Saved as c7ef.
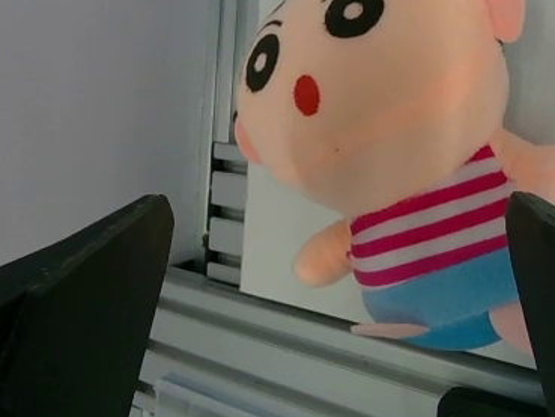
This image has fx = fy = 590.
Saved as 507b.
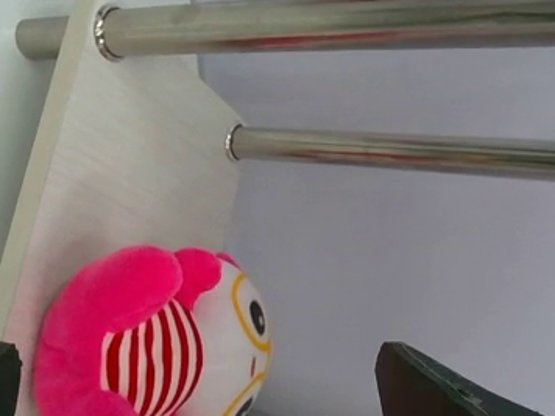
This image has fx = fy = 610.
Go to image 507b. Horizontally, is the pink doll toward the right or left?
Left

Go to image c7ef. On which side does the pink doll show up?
Right

